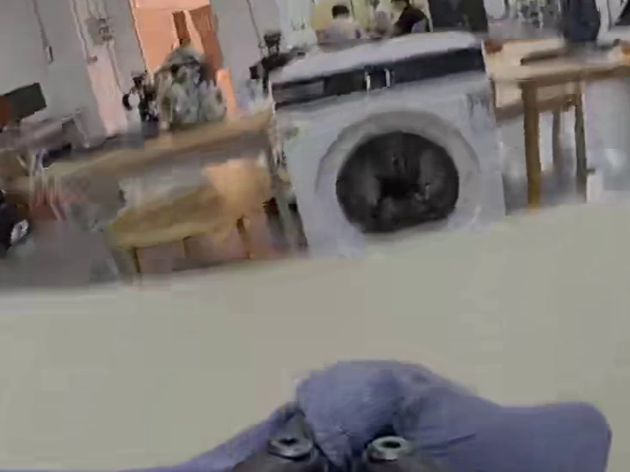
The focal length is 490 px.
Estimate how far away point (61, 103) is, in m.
5.60
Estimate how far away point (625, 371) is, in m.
0.44
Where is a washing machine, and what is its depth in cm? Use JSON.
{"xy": [386, 132], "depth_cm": 131.5}
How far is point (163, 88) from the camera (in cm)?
157.8
